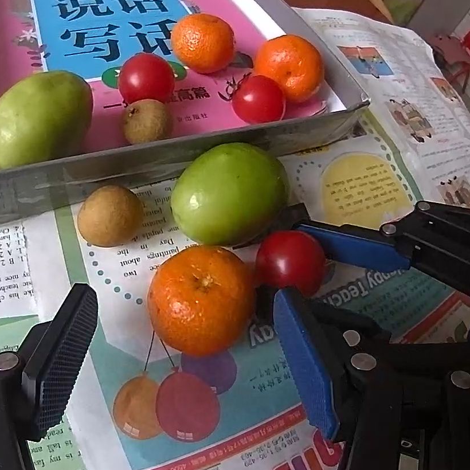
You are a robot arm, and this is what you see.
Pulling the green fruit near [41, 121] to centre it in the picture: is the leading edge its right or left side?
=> Right
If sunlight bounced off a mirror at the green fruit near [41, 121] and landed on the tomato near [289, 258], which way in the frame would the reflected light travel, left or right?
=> Right
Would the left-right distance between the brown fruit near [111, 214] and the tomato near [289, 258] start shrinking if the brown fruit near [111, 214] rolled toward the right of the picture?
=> Yes
